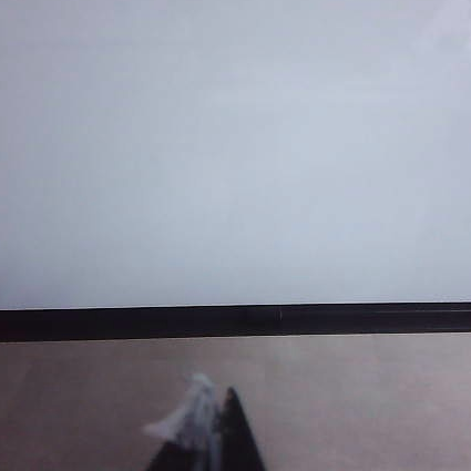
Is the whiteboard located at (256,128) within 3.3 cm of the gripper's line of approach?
no
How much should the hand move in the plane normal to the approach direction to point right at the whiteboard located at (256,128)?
Go 0.1 cm to the left and 5.7 cm down.
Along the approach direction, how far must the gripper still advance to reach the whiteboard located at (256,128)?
Something like 30.7 cm.
